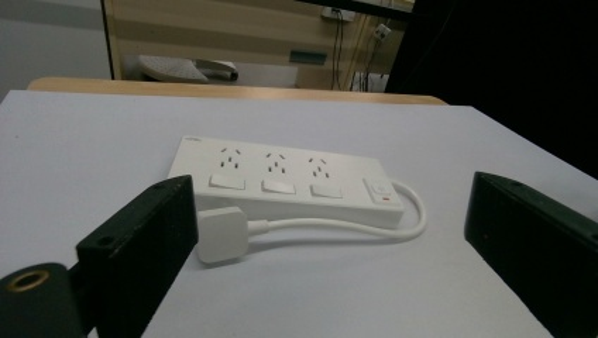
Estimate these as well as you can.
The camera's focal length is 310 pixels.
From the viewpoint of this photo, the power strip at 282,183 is 0.27 metres away.
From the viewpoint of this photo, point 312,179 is 0.29 metres away.
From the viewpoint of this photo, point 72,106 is 0.35 metres away.
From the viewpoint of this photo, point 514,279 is 0.08 metres away.
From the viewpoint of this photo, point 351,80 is 1.88 metres away.
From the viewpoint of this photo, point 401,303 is 0.23 metres away.
